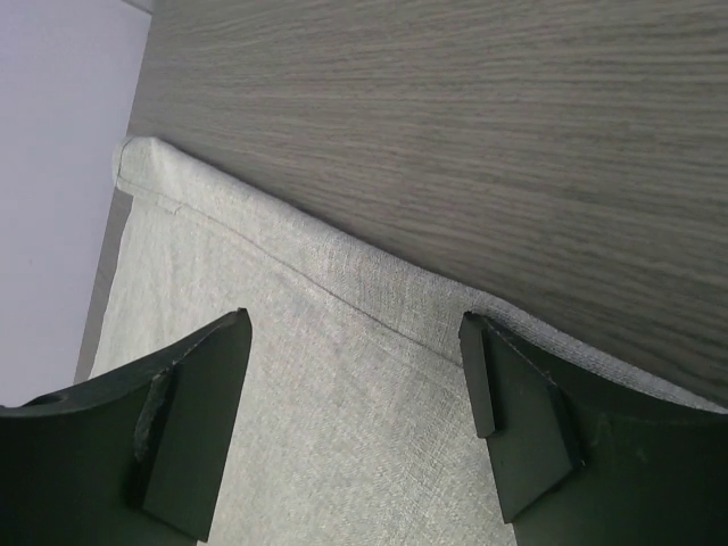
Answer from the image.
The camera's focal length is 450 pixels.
(1) What's the distance from my viewpoint to pixel [205, 332], in centimetres? Just the number.
Solution: 12.1
(2) What's the distance from my viewpoint to pixel [408, 317], in centimetres? Just the number.
Solution: 17.3
(3) What's the distance from my viewpoint to pixel [133, 134], in centimetres? Just the number.
Solution: 45.3
